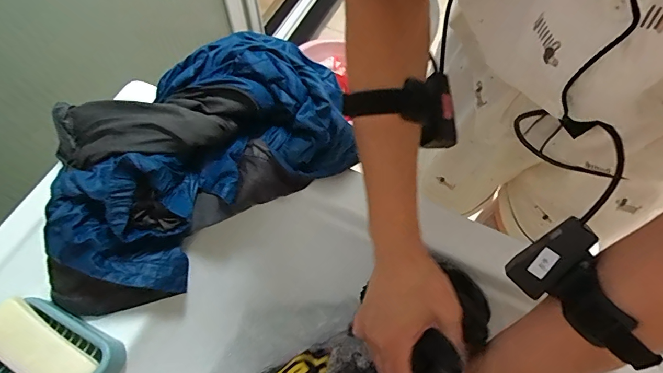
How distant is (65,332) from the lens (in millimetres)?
418

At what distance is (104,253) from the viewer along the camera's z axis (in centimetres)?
40.8

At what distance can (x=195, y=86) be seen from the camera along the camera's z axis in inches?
18.16

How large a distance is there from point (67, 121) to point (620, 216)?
65.8cm

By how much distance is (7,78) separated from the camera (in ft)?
3.273

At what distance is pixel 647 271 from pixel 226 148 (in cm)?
40.0

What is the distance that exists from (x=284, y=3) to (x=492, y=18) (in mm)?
1655

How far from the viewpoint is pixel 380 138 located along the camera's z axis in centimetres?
35.6

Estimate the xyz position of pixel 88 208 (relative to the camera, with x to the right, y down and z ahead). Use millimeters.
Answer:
(-241, 22, 408)

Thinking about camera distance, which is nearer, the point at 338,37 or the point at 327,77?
the point at 327,77

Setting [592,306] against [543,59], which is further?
[592,306]

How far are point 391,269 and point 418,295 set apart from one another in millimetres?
31

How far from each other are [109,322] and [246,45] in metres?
0.339

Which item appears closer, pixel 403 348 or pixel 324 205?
pixel 403 348

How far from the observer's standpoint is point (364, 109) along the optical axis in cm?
38.1

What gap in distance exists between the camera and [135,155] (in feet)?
1.306

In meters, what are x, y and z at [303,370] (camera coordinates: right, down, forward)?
(-0.032, 0.212, 0.475)

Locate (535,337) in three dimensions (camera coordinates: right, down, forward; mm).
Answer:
(173, 128, 350)

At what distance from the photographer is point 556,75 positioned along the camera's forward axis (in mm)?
230

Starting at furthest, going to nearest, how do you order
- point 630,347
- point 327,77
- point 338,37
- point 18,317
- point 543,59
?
point 338,37 > point 327,77 > point 18,317 > point 630,347 > point 543,59

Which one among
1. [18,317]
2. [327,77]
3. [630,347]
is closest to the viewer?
[630,347]

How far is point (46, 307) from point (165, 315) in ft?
0.376

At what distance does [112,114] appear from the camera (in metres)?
0.436
